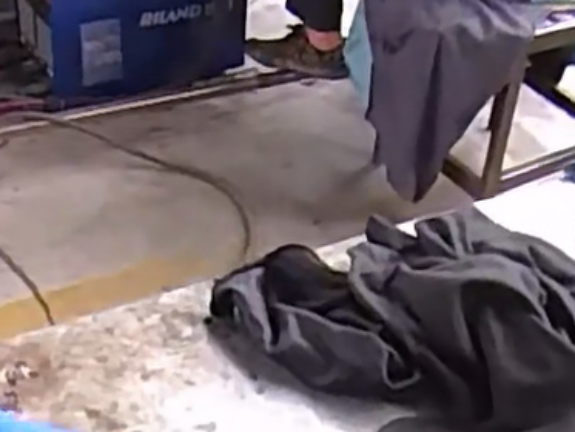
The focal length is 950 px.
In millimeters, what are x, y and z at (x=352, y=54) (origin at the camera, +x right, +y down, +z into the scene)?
(136, -338, 1993)

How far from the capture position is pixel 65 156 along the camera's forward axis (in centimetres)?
189.9

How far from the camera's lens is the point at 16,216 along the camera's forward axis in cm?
175.1

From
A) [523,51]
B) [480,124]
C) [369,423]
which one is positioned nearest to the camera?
[369,423]

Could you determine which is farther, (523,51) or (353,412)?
(523,51)

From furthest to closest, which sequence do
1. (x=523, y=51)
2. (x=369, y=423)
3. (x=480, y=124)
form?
(x=480, y=124) → (x=523, y=51) → (x=369, y=423)

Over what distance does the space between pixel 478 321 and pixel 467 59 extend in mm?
1086

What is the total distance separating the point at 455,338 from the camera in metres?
0.53

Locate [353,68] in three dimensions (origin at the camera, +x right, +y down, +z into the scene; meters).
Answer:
(0.141, -0.313, 2.017)

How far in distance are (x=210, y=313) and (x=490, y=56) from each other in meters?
1.07

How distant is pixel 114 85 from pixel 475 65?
3.034ft

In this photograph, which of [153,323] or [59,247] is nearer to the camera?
[153,323]

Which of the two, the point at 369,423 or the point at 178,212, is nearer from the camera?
the point at 369,423

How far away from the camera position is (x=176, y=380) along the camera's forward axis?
0.55m

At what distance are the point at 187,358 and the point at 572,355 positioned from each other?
22.1 centimetres

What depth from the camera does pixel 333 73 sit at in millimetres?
2054

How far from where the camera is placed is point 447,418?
539 mm

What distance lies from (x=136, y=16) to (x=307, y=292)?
1.60 metres

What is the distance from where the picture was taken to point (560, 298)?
1.848 feet

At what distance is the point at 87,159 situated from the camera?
1930 millimetres

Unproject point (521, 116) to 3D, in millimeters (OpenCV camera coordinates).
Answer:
(528, -224, 2141)

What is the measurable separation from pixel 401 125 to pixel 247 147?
0.35 meters

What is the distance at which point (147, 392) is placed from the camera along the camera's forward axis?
540mm
